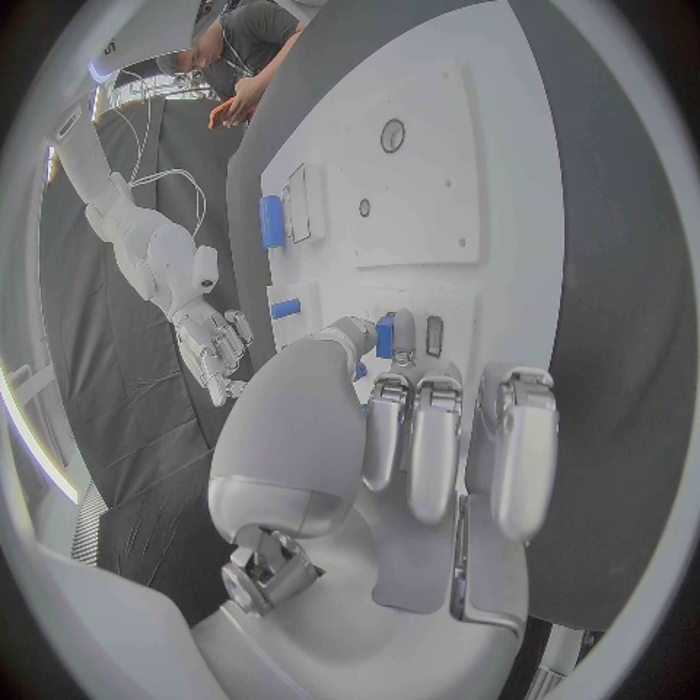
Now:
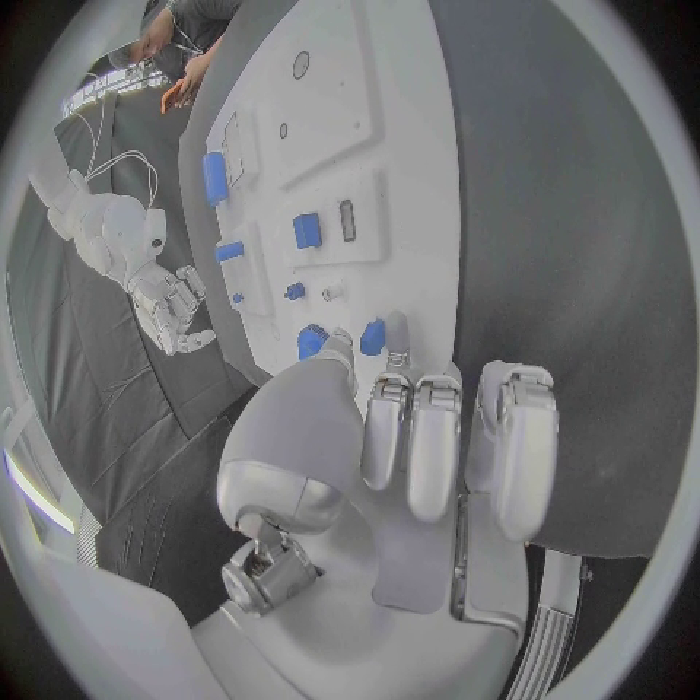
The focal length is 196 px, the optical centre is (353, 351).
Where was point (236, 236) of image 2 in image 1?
[293, 292]
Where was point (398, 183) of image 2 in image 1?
[494, 317]
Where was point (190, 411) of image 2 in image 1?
[214, 423]
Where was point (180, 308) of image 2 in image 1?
[226, 353]
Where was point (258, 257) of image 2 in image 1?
[317, 322]
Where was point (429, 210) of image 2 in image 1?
[519, 354]
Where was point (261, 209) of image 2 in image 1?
[325, 275]
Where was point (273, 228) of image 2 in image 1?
[338, 301]
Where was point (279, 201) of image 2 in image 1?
[348, 278]
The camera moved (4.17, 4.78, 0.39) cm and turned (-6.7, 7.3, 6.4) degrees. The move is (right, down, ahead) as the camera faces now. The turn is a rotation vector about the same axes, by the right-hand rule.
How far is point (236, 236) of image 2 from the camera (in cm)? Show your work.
Match in image 1: (293, 292)
Lens distortion: too large to triangulate
Estimated depth ≈ 23.1 cm
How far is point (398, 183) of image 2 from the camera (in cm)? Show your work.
Match in image 1: (494, 317)
Lens distortion: too large to triangulate
Estimated depth ≈ 10.6 cm
